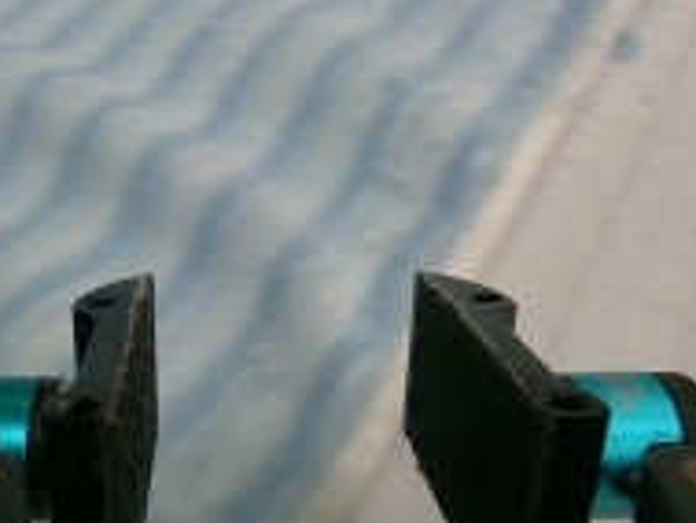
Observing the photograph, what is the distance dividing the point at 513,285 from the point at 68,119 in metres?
0.109

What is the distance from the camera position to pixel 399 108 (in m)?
0.189

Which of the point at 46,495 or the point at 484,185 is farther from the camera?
the point at 484,185

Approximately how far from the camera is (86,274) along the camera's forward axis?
15.7 centimetres

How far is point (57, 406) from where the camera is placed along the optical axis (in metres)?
0.068

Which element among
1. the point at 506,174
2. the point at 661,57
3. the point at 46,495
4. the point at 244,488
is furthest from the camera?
the point at 661,57

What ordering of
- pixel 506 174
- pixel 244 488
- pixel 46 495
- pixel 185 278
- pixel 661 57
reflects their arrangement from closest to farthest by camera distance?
pixel 46 495 → pixel 244 488 → pixel 185 278 → pixel 506 174 → pixel 661 57

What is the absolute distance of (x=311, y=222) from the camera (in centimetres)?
16.7

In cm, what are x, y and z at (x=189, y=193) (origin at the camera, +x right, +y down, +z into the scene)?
(-3.5, -1.5, 17.2)

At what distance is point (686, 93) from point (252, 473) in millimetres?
134

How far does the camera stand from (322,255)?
0.162 m

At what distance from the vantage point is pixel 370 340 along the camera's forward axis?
0.150 m

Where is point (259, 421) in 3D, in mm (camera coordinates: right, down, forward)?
(-16, 28, 138)

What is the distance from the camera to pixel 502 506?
0.083 m

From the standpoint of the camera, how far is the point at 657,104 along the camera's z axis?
0.642 ft

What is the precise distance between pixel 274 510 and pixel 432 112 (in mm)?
101

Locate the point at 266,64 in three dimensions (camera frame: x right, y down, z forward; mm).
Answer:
(-20, -48, 198)

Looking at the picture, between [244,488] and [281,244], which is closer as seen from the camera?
[244,488]

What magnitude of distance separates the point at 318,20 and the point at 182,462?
125 mm

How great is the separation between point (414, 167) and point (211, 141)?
45mm

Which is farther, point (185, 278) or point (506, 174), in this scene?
point (506, 174)

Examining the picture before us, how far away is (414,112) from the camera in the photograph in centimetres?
18.9

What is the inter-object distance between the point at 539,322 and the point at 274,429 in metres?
0.053
